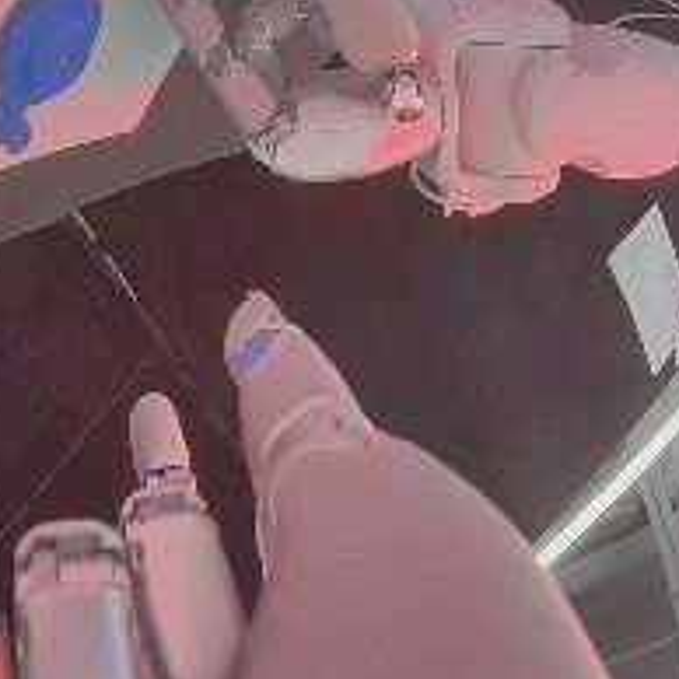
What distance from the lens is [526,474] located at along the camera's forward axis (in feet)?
3.65

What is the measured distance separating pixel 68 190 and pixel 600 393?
118.0cm

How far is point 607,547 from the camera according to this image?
104.75 inches

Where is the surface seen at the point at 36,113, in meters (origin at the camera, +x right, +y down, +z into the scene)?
(-0.174, -0.119, 0.245)

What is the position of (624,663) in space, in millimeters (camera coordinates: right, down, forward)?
(1745, 1405, 2239)

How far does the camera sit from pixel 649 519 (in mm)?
2487

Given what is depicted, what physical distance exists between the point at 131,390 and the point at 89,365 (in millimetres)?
91

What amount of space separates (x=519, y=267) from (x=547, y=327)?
134mm

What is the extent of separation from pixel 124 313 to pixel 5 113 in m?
0.77

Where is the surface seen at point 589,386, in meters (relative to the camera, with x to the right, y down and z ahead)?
(0.625, 0.067, 1.109)

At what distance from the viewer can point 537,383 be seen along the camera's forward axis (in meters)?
1.09

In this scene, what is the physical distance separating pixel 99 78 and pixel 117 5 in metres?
0.05

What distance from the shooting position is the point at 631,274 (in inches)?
42.88

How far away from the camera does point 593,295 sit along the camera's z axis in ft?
3.56

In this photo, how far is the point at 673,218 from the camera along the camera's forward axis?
108.3 cm

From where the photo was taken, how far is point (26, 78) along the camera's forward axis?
0.19m

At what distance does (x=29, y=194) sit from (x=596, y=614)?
3348 mm

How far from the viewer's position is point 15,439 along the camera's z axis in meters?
0.67
